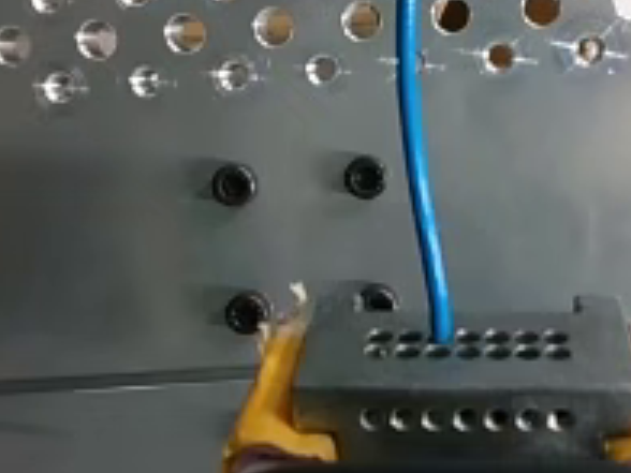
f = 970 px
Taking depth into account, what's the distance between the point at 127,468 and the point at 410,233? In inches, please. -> 3.6 inches.
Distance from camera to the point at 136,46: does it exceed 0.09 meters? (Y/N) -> Y.
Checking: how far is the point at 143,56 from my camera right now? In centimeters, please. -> 22.6 centimeters.
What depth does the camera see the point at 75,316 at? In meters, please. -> 0.241 meters.
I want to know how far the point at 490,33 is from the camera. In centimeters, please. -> 21.1 centimeters.
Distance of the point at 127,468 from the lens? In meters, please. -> 0.246 meters.
